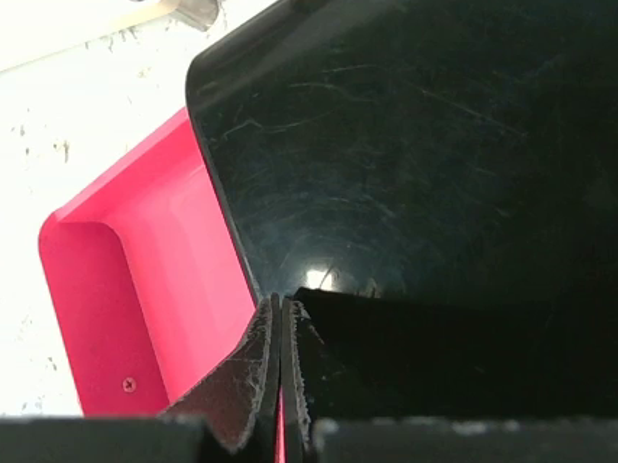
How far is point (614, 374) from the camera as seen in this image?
12.1cm

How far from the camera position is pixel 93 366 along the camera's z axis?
246 millimetres

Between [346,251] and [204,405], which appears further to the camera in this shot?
[346,251]

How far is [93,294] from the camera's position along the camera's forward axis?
26.0 cm

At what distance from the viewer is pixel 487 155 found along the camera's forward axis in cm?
13.3

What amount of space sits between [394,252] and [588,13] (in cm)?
6.8

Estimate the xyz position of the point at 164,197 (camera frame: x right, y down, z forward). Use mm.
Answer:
(-66, -16, 257)

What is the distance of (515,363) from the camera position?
0.424 ft

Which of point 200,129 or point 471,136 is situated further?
point 200,129

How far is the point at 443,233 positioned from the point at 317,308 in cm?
3.9

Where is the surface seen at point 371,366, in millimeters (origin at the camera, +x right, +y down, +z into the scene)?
(16, 35, 145)

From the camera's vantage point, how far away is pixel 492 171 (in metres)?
0.13

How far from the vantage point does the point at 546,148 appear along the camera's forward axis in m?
0.13

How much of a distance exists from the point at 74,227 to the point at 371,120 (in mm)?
176

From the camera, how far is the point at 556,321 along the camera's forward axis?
0.413 feet

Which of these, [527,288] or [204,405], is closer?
[204,405]

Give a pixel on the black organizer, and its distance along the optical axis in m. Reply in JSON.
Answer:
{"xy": [453, 161], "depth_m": 0.136}

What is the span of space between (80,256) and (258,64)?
14.8 centimetres
